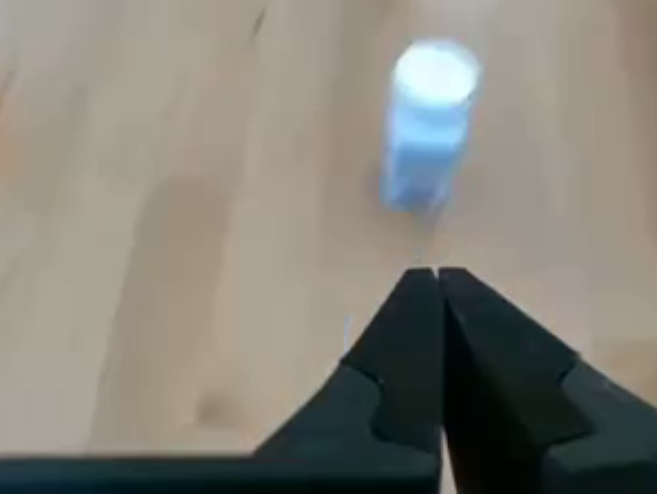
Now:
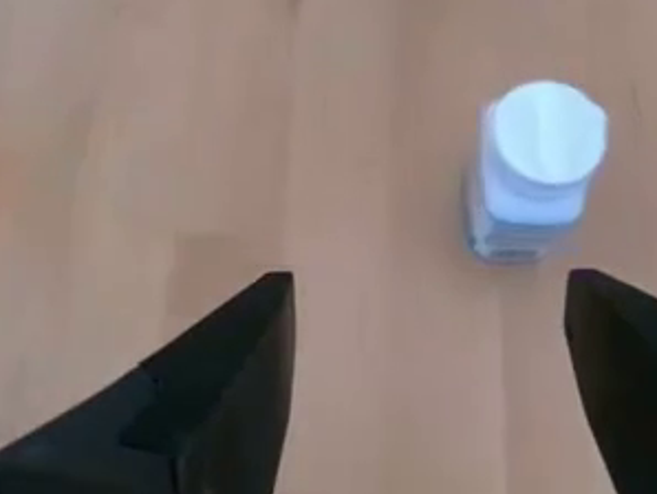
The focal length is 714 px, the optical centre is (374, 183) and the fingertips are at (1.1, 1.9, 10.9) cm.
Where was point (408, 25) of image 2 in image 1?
[346, 41]
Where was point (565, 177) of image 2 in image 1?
[448, 99]
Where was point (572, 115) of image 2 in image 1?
[451, 55]
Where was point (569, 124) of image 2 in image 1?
[450, 60]
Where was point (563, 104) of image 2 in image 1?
[446, 50]
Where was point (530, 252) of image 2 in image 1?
[430, 193]
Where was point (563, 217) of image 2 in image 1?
[450, 139]
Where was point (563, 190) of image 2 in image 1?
[447, 112]
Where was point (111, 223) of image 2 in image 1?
[97, 169]
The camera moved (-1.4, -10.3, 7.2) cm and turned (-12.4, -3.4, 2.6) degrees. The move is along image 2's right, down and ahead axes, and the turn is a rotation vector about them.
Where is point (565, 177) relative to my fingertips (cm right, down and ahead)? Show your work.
In image 1: (448, 99)
Lens distortion: small
Corrected for the turn = (448, 99) rotated by (12.4, 3.4, -2.6) degrees = (488, -70)
Disparity in y = -70 − 177 = -247 px
Pixels from centre = -70 − 183 = -253 px
Depth = (focal length × move down − pixels from centre × move ahead) ÷ disparity = (714 × (-10.3) − (-253) × 7.2) ÷ (-247) = (-7354.2 − (-1821.6)) ÷ (-247) = -5532.6 ÷ (-247) = 22.4 cm
Right of the camera = (x − centre x) × depth ÷ focal length = (565 − 374) × 22.4 ÷ 714 = 6.0 cm
Down from the camera = (y − centre y) × depth ÷ focal length = (177 − 183) × 22.4 ÷ 714 = -0.2 cm
Offset = (right, down, depth) − fingertips = (6.0, -0.2, 22.4) − (1.1, 1.9, 10.9) = (4.9, -2.1, 11.5) cm
Between the fingers? no
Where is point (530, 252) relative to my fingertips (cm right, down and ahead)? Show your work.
In image 1: (430, 193)
Lens distortion: small
Corrected for the turn = (430, 193) rotated by (12.4, 3.4, -2.6) degrees = (472, 32)
Disparity in y = 32 − 252 = -220 px
Pixels from centre = 32 − 183 = -151 px
Depth = (focal length × move down − pixels from centre × move ahead) ÷ disparity = (714 × (-10.3) − (-151) × 7.2) ÷ (-220) = (-7354.2 − (-1087.2)) ÷ (-220) = -6267 ÷ (-220) = 28.5 cm
Right of the camera = (x − centre x) × depth ÷ focal length = (530 − 374) × 28.5 ÷ 714 = 6.2 cm
Down from the camera = (y − centre y) × depth ÷ focal length = (252 − 183) × 28.5 ÷ 714 = 2.8 cm
Offset = (right, down, depth) − fingertips = (6.2, 2.8, 28.5) − (1.1, 1.9, 10.9) = (5.1, 0.9, 17.6) cm
Between the fingers? no
